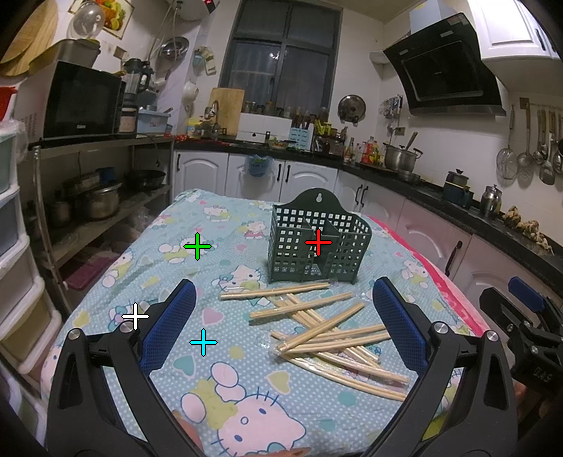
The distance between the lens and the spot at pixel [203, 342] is 22.7 cm.
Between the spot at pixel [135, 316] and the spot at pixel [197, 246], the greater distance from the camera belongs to the spot at pixel [197, 246].
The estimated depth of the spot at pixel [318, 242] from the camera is 39.3 cm.
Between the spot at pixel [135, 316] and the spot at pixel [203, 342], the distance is 10.6 cm.
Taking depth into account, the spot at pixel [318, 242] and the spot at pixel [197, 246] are 25.7 cm apart.
